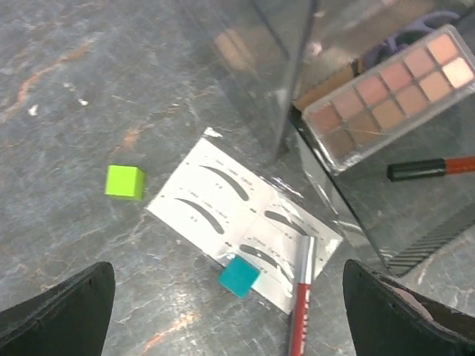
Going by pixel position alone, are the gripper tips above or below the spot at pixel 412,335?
above
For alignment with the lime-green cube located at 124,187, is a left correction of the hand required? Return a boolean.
true
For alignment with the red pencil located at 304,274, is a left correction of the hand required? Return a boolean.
false
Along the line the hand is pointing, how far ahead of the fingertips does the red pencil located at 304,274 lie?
9.1 centimeters
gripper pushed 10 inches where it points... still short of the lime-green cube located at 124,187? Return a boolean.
false
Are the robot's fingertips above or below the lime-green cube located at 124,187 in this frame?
below
